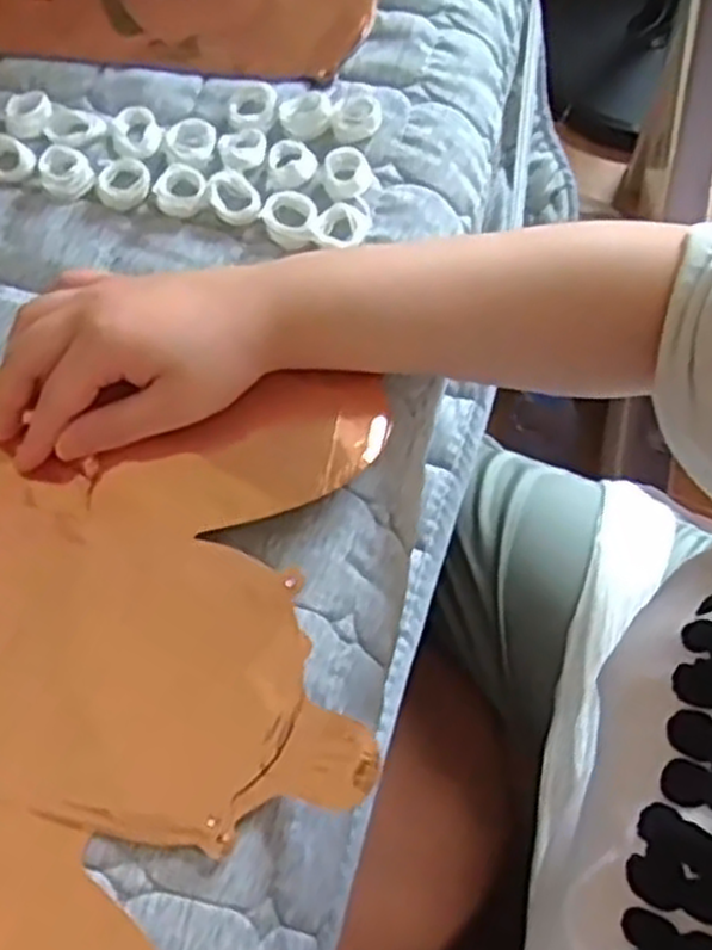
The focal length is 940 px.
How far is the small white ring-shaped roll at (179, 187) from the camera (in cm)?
52.1
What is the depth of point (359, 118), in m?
0.540
